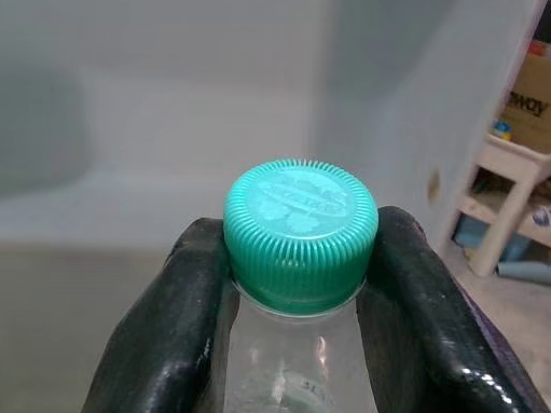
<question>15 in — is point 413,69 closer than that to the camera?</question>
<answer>yes</answer>
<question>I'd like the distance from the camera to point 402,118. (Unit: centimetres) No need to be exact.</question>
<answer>26 cm from the camera.</answer>
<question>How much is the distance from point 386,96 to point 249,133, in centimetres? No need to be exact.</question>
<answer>9 cm</answer>
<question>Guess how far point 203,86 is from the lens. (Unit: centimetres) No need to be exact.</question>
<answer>Its depth is about 27 cm.</answer>
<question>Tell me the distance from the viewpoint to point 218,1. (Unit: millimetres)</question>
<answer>It's 237 mm away.</answer>
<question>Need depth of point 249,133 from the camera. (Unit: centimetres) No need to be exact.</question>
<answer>Its depth is about 28 cm.</answer>
